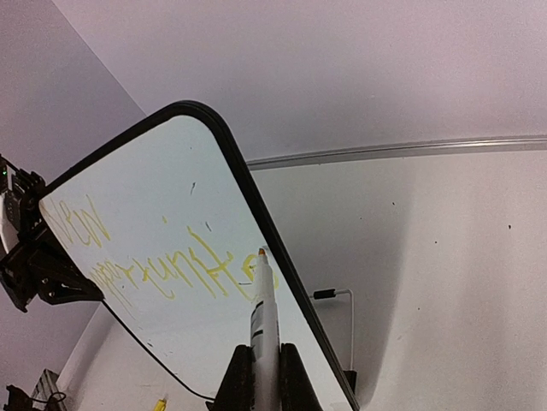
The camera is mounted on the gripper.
Q1. What is the true 3D distance from the spot at pixel column 267, row 171 to the white marker @ column 262, row 312 in m?
A1. About 0.532m

Q2. How far would I have to move to get from the spot at pixel column 386, row 67 to the spot at pixel column 330, row 168 in a straight line in m?
A2. About 0.206m

Q3. Can you tell how much farther the camera is from the spot at pixel column 386, row 67 than from the spot at pixel column 443, row 314 in m?
A3. About 0.132m

Q4. How much farther than the white marker @ column 262, row 312 is the spot at pixel column 267, row 171 from the camera in m?
A4. About 0.520m

Q5. Compute the depth of the spot at pixel column 460, row 138 in camera coordinates. Report lengths in m.
A5. About 0.410m

Q6. Is the spot at pixel column 411, row 153 nearer to the point the photo was taken from than the spot at pixel column 350, row 339? (yes/no)
A6. No

Q7. Estimate the camera's range to the spot at pixel column 330, row 168. Report lengths in m.
A7. About 0.522m

